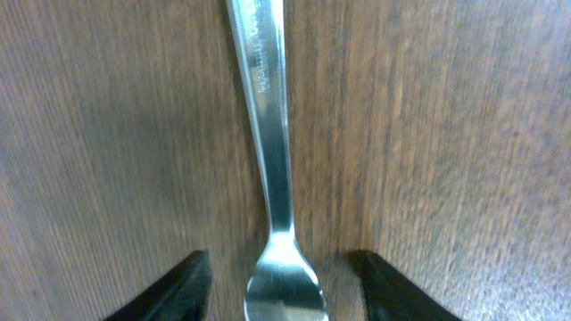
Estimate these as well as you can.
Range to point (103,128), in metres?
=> 0.099m
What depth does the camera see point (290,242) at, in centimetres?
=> 9.2cm
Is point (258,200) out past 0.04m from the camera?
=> yes
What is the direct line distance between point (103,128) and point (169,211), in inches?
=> 1.4in
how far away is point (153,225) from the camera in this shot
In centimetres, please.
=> 10.9cm
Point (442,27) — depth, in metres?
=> 0.068m
